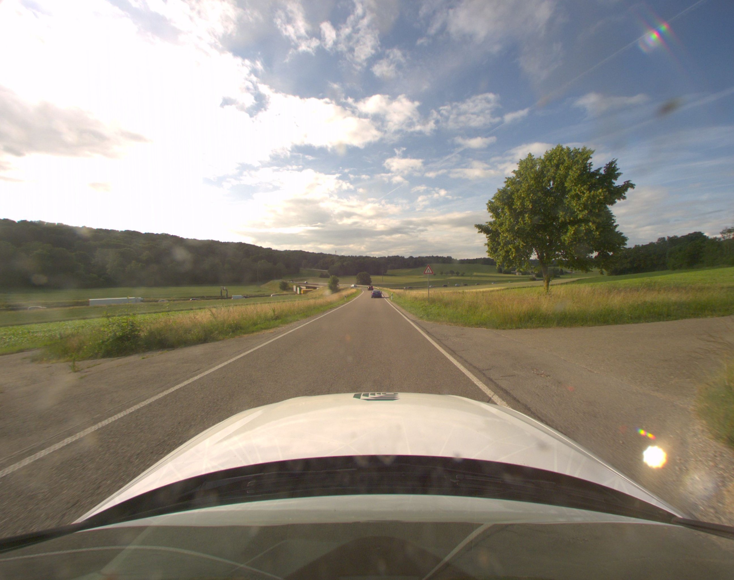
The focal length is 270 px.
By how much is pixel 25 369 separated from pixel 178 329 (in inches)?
154

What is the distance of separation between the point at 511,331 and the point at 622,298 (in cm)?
555

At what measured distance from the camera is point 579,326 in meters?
9.18

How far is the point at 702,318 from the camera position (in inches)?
346

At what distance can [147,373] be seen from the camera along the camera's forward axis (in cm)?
552

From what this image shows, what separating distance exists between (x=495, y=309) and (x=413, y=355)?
21.2ft

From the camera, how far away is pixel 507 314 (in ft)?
35.6

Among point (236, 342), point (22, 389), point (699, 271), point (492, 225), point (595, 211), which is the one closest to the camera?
point (22, 389)

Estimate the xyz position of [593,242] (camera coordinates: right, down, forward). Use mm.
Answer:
(12021, -2455, 14947)

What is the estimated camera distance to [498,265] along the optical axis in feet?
63.7

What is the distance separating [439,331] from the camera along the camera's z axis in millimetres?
9941

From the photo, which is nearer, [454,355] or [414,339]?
[454,355]

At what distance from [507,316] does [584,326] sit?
239 centimetres

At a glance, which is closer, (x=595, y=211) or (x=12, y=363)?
(x=12, y=363)

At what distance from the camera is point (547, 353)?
21.0 ft

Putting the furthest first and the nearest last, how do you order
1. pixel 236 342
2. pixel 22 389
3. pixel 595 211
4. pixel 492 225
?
pixel 492 225
pixel 595 211
pixel 236 342
pixel 22 389

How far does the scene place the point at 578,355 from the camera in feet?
20.1

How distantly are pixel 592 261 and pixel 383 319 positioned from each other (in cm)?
1364

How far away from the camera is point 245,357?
21.3 ft

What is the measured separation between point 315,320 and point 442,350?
920 centimetres

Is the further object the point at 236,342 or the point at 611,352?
the point at 236,342

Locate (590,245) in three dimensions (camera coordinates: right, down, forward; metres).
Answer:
(11.97, -2.33, 15.06)

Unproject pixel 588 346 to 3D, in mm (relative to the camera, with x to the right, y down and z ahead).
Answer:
(5420, 1435, 6877)
